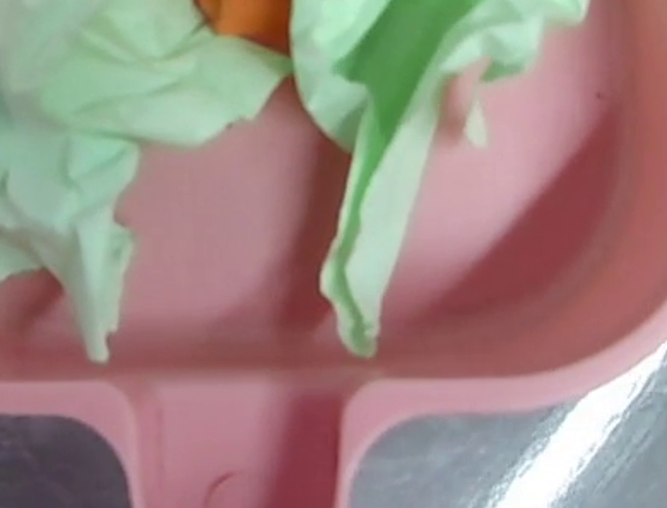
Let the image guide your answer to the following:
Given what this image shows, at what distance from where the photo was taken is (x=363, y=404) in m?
0.076

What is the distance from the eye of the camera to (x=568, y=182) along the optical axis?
4.40 inches

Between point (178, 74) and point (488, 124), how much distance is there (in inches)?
1.94

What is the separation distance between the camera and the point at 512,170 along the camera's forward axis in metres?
0.112

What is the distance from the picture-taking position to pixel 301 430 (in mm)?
76

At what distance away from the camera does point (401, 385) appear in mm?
78

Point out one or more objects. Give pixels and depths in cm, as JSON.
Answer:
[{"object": "paper scraps", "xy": [101, 2], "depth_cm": 7.7}, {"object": "pink dustpan", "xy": [631, 224], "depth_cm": 10.4}]

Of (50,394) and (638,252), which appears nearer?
(50,394)

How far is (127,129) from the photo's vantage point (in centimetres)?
8.9

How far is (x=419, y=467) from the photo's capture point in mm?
178

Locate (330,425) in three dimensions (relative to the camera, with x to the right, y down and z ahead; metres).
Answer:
(0.000, 0.018, 0.076)

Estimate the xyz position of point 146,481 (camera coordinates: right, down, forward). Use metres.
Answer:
(-0.020, 0.025, 0.074)

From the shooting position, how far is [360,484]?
17.6cm

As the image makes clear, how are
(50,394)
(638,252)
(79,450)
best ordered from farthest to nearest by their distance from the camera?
(79,450), (638,252), (50,394)

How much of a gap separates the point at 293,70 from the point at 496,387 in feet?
0.169

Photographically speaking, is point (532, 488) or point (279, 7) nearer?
point (279, 7)

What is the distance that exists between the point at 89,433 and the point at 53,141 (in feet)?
0.349

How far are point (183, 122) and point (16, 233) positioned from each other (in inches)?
1.09
